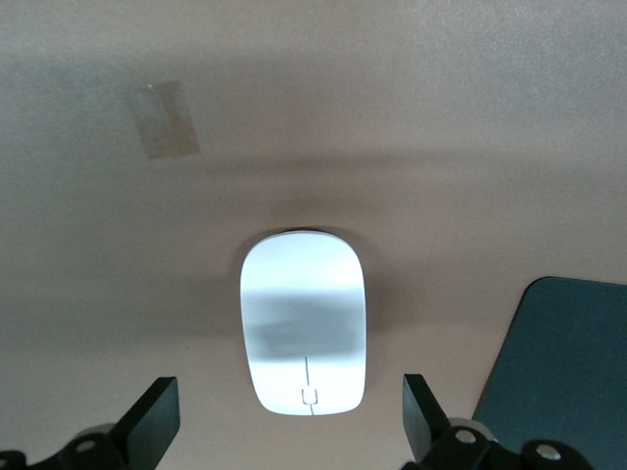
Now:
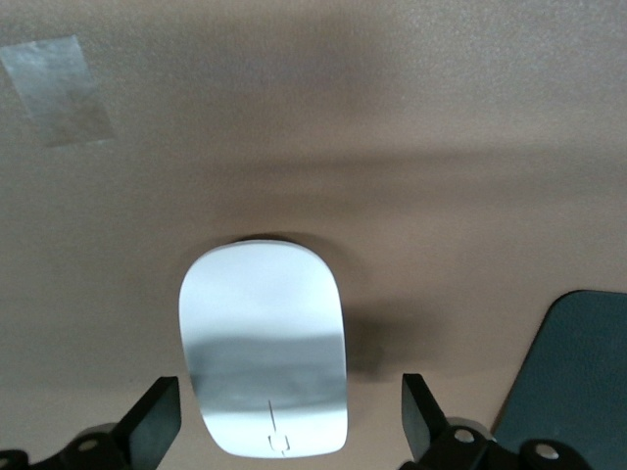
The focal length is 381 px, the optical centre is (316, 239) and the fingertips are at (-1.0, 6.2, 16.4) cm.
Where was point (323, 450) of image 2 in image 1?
[343, 408]
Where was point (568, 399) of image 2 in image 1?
[543, 369]
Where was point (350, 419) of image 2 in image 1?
[366, 380]
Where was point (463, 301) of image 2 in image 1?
[457, 283]
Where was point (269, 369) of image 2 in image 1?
[307, 330]
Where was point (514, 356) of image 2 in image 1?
[498, 331]
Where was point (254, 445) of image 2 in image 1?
[288, 396]
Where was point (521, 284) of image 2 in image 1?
[502, 270]
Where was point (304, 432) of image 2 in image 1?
[331, 384]
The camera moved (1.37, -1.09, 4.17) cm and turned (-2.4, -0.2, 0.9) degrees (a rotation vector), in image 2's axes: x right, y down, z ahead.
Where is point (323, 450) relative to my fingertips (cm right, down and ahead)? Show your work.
Match in image 1: (343, 408)
Lens distortion: small
Corrected for the turn = (343, 408) rotated by (2.4, 0.2, -0.9) degrees = (346, 389)
Parallax in y = 389 - 450 = -61 px
Pixels from centre = 389 - 239 = 150 px
Depth = (focal length * move down - pixels from centre * move ahead) / parallax = (381 * (-1.09) - 150 * 4.17) / (-61) = (-415.29 - 625.5) / (-61) = -1040.79 / (-61) = 17.1 cm
Right of the camera = (x - centre x) * depth / focal length = (323 - 316) * 17.1 / 381 = 0.3 cm
Down from the camera = (y - centre y) * depth / focal length = (450 - 239) * 17.1 / 381 = 9.5 cm
Offset = (right, down, depth) - fingertips = (0.3, 9.5, 17.1) - (-1.0, 6.2, 16.4) = (1.3, 3.3, 0.7) cm
Between the fingers? no
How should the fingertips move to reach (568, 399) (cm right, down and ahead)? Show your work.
Match in image 1: (543, 369)
Lens distortion: small
Corrected for the turn = (543, 369) rotated by (2.4, 0.2, -0.9) degrees = (544, 348)
Parallax in y = 348 - 399 = -51 px
Pixels from centre = 348 - 239 = 109 px
Depth = (focal length * move down - pixels from centre * move ahead) / parallax = (381 * (-1.09) - 109 * 4.17) / (-51) = (-415.29 - 454.53) / (-51) = -869.82 / (-51) = 17.1 cm
Right of the camera ~ 11.5 cm
Down from the camera ~ 7.3 cm
Offset = (right, down, depth) - fingertips = (11.5, 7.3, 17.1) - (-1.0, 6.2, 16.4) = (12.5, 1.1, 0.7) cm
Between the fingers? no
